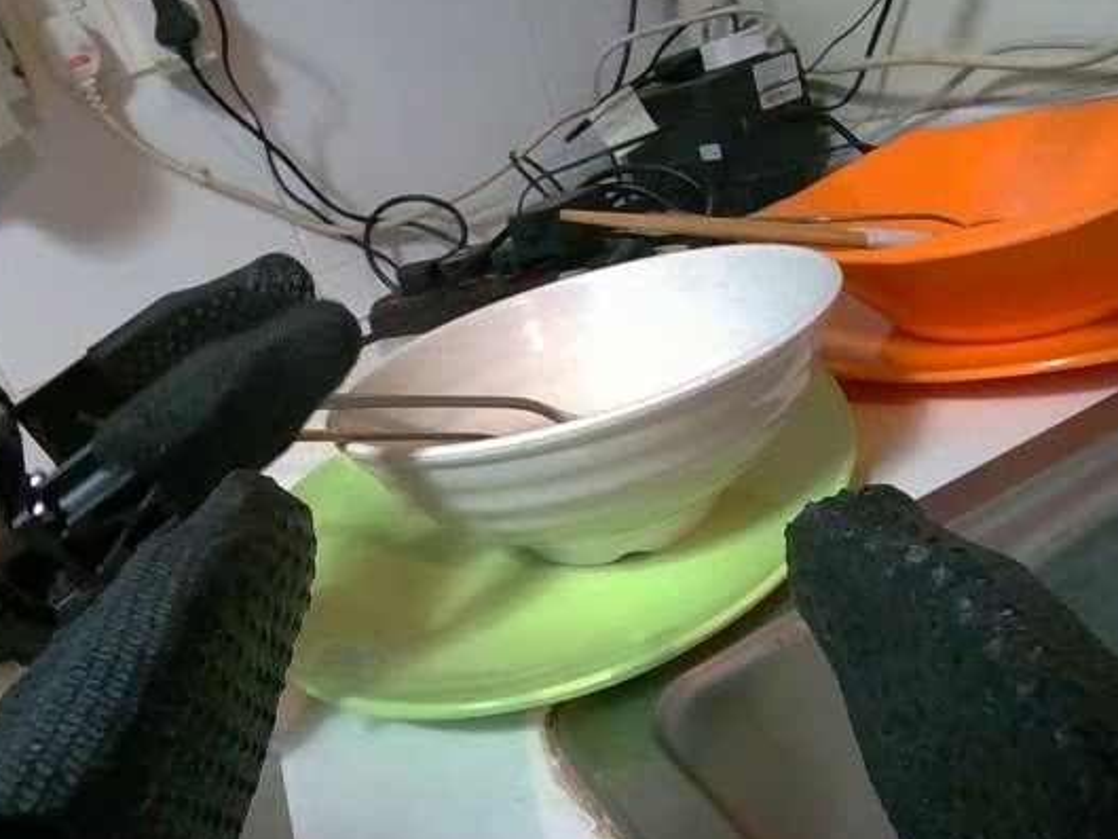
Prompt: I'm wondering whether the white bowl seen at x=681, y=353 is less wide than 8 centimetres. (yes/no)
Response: No

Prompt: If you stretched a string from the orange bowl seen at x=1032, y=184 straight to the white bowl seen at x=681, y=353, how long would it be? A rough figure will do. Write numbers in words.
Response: Twenty centimetres

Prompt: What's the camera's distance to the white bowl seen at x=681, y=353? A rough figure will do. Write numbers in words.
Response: Thirty centimetres

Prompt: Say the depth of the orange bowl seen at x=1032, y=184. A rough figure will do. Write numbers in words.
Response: Thirty-seven centimetres

